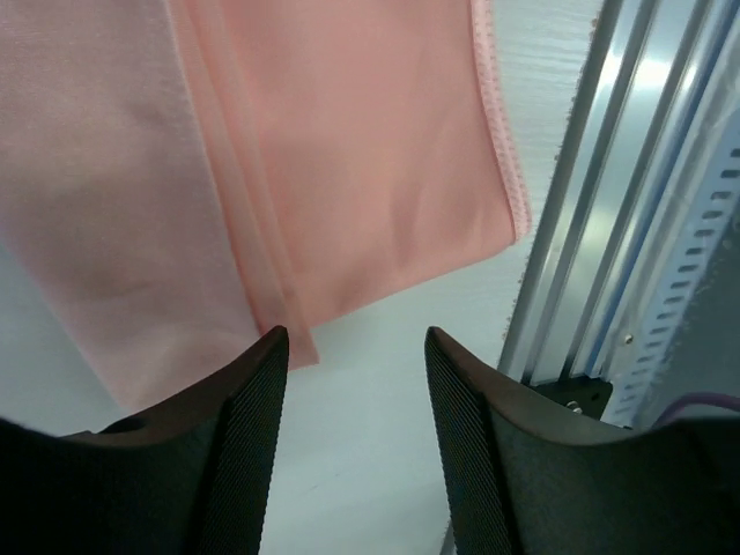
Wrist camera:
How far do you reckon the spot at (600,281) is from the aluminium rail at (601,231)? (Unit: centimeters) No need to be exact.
3 centimeters
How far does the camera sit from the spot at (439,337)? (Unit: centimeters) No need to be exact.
Somewhere near 14 centimeters.
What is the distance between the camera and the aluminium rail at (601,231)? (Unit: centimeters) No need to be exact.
Depth: 23 centimeters.
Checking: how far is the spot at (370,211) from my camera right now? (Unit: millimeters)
177 millimeters from the camera.
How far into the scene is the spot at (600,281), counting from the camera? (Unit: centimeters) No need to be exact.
It's about 25 centimeters away.
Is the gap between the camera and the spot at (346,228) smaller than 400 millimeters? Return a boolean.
true
